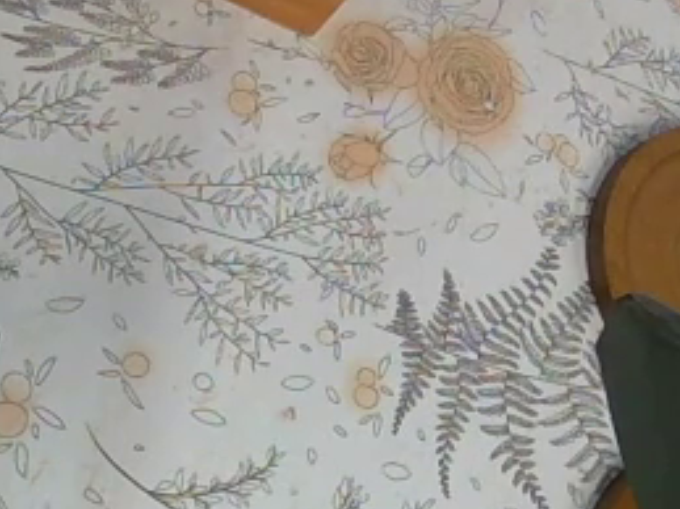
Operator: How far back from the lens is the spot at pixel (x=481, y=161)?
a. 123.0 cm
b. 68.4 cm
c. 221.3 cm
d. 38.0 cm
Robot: d
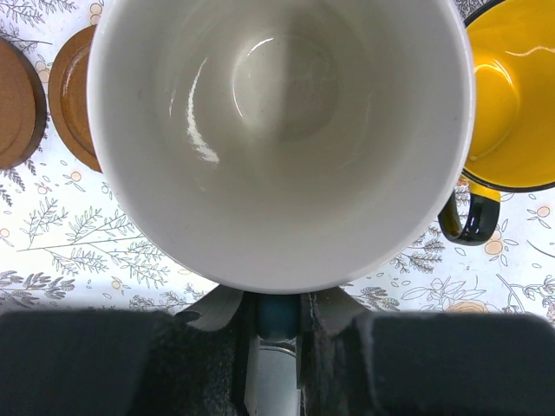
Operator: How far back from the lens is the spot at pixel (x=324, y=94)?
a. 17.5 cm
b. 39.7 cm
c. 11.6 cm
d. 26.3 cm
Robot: c
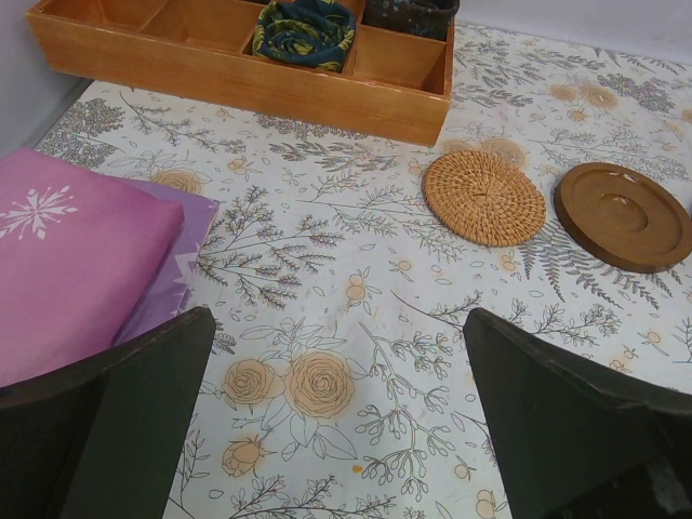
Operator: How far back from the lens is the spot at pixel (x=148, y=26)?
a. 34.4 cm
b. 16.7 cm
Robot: a
